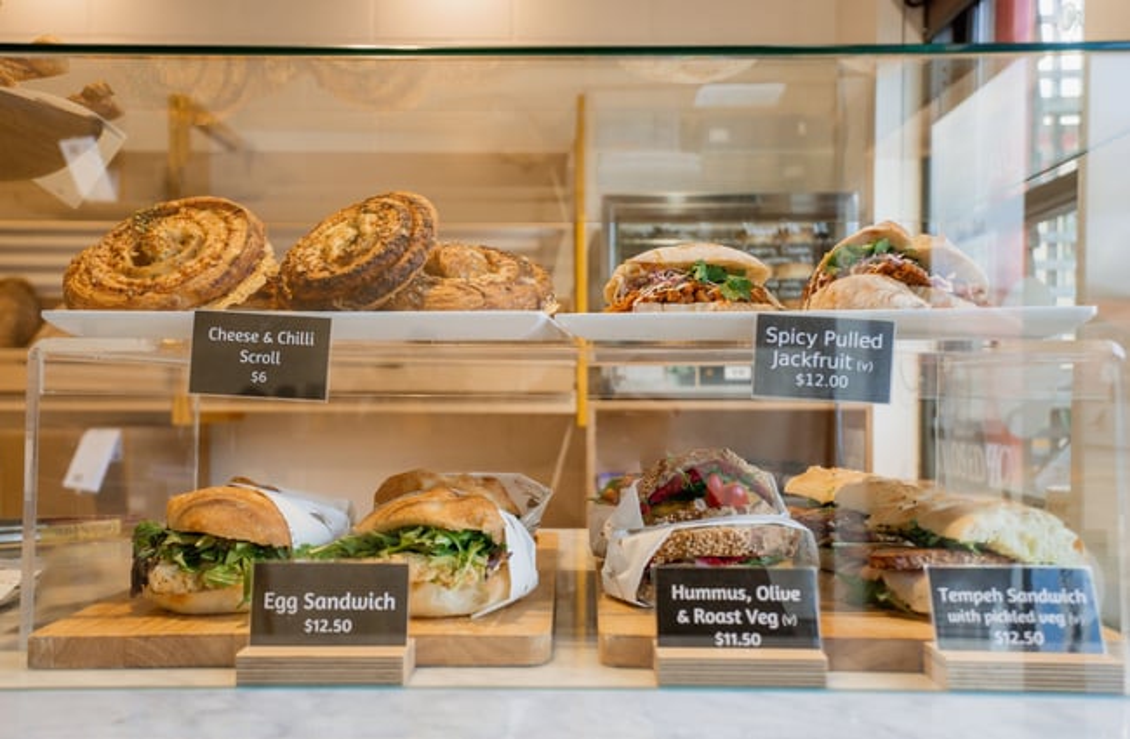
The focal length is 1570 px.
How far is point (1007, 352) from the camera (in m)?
0.962
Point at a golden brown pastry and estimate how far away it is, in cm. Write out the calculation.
Position in the image: (174, 259)
Edge pixels: (63, 280), (266, 242)
Apparent span = sqrt((266 - 63)**2 + (280 - 242)**2) = 207 px
True span ~ 12.9 cm
Depth = focal length * true span / apparent span = 1570 * 12.9 / 207 = 97.8 cm
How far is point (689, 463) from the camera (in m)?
1.044
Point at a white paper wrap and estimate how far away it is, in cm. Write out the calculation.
Position in the image: (649, 541)
Edge pixels: (604, 564), (807, 529)
Apparent span = sqrt((807 - 604)**2 + (564 - 529)**2) = 206 px
True span ~ 12.9 cm
Depth = focal length * true span / apparent span = 1570 * 12.9 / 206 = 98.3 cm
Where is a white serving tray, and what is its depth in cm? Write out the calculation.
Position in the image: (904, 322)
Edge pixels: (560, 322), (1092, 312)
Apparent span = sqrt((1092 - 560)**2 + (322 - 312)**2) = 532 px
True span ~ 32.2 cm
Depth = focal length * true span / apparent span = 1570 * 32.2 / 532 = 95.0 cm
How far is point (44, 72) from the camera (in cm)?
95.4
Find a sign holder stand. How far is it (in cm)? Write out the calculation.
Position in the image: (1023, 670)
Edge pixels: (925, 666), (1122, 675)
Apparent span = sqrt((1122 - 925)**2 + (675 - 666)**2) = 197 px
True span ~ 10.8 cm
Depth = focal length * true span / apparent span = 1570 * 10.8 / 197 = 86.1 cm
